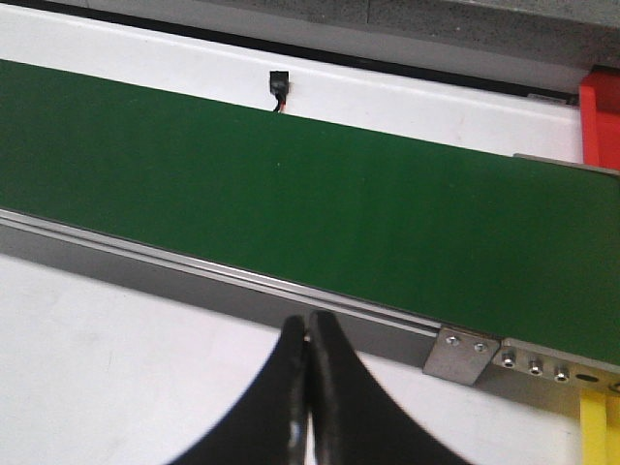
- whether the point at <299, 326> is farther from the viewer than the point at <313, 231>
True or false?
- False.
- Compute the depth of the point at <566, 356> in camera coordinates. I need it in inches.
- 10.3 inches.
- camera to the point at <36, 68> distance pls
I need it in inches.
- 17.0 inches.
